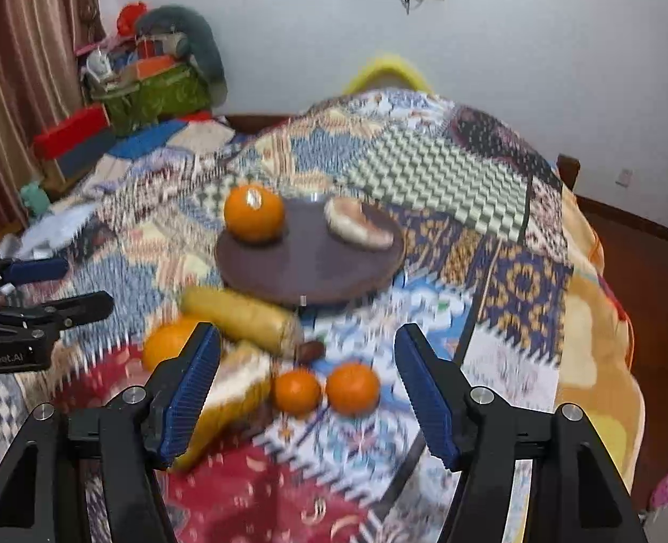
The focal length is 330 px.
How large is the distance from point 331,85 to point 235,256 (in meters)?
1.359

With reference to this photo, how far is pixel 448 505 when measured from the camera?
0.162 m

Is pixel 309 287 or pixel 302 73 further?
pixel 302 73

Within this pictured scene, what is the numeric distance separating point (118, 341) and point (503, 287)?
0.368 meters

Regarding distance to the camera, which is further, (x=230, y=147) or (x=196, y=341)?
(x=230, y=147)

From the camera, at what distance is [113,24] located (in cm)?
128.4

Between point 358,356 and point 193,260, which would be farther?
point 193,260

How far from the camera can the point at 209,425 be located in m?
0.165

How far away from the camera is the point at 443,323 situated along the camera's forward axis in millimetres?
264

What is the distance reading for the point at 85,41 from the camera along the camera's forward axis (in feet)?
3.841

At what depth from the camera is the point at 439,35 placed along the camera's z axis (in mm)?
1057

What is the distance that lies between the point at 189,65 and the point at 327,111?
133.2 centimetres

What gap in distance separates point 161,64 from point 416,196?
152.5 centimetres

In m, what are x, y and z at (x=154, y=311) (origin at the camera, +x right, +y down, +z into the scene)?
(-0.168, 0.040, 0.279)

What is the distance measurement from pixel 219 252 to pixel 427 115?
0.472 metres

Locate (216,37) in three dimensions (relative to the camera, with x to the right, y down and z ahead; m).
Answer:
(-0.588, -1.208, 1.321)

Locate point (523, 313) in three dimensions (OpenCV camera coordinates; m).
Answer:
(0.187, 0.044, 0.285)

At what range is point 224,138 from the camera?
953mm

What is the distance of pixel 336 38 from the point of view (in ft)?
3.945

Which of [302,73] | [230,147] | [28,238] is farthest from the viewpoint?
[302,73]

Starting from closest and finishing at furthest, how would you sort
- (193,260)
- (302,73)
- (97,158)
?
(193,260)
(97,158)
(302,73)

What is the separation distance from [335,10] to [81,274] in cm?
142.1

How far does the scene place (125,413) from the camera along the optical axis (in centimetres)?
6.2
